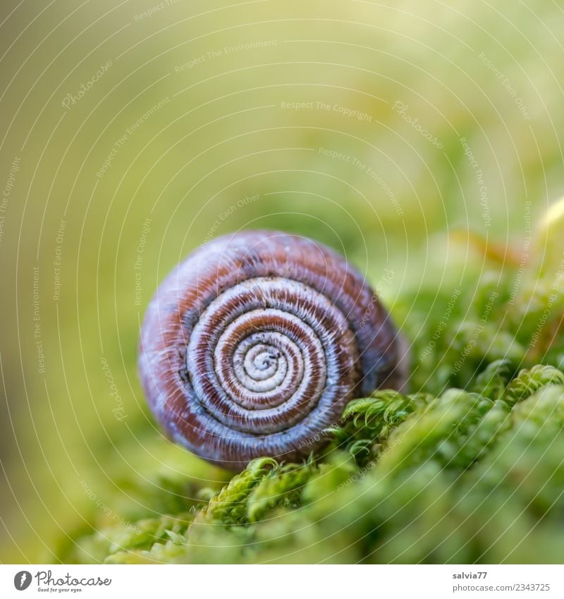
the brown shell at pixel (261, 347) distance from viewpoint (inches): 1.3
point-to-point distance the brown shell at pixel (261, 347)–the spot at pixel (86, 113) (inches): 0.6
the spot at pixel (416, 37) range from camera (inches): 1.6
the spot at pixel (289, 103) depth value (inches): 1.6
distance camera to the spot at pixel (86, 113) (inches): 1.6
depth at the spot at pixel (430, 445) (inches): 1.3
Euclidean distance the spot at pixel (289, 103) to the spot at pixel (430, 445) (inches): 0.8
